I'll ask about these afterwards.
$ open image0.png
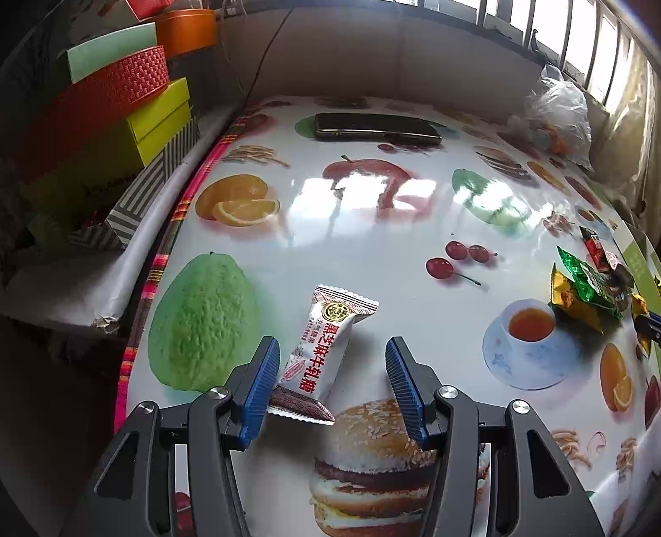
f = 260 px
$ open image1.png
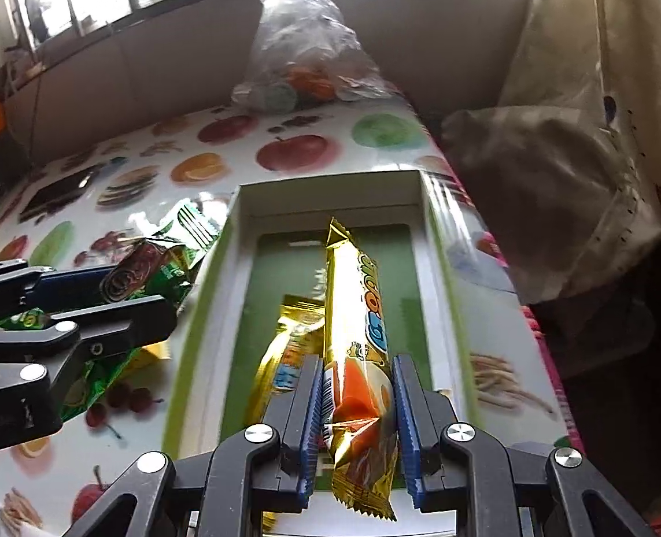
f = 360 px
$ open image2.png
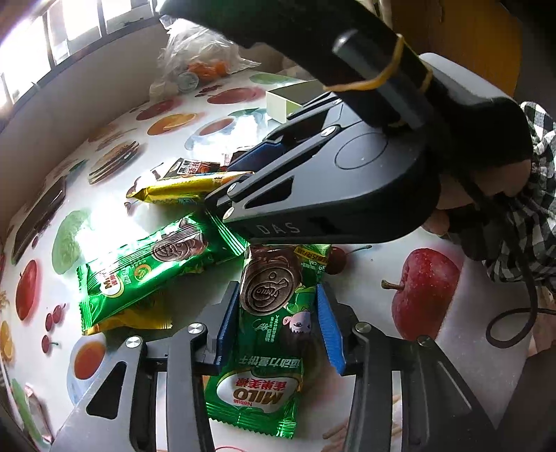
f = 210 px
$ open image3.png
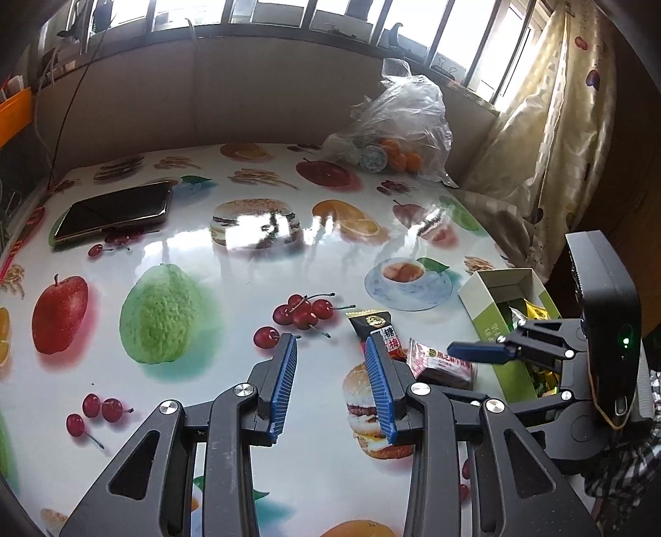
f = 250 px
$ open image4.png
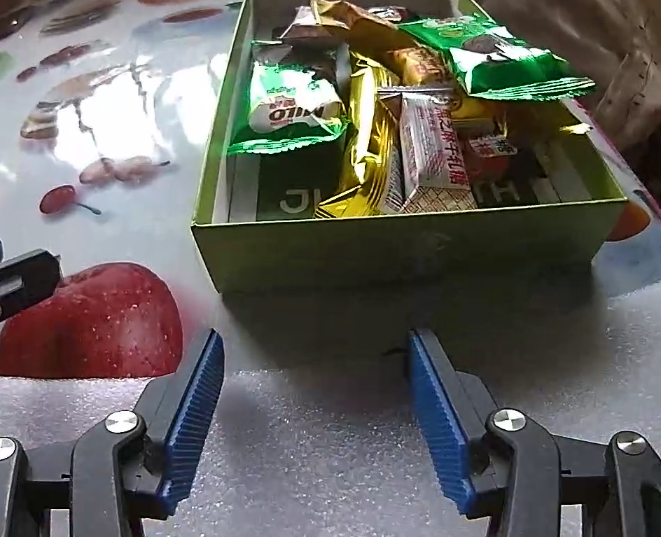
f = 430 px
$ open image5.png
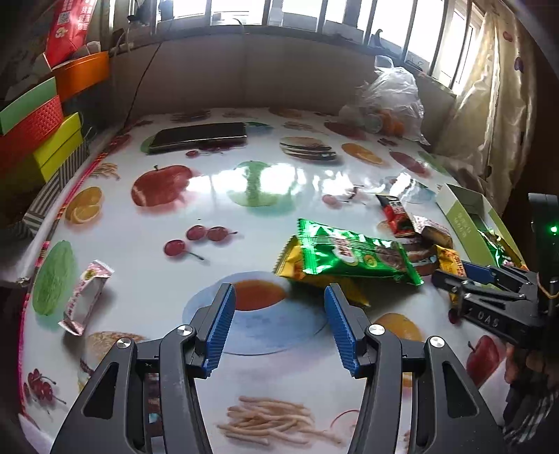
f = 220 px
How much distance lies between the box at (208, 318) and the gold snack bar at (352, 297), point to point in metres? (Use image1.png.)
0.117m
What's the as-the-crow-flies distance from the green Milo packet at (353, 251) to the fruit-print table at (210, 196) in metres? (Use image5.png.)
Somewhere around 0.159m.
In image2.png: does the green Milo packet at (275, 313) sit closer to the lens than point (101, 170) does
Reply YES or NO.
YES.
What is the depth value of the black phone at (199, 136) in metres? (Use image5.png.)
Around 0.306m.
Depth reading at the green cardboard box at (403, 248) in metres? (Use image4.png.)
Maybe 0.135m.
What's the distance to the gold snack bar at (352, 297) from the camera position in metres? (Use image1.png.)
About 0.135m.
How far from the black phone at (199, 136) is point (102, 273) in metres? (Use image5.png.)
It comes to 0.259m.
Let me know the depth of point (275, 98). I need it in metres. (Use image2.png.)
Approximately 0.213m.
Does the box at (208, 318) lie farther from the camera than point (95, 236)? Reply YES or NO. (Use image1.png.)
NO.
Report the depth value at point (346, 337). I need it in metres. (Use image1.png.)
I'd say 0.119m.
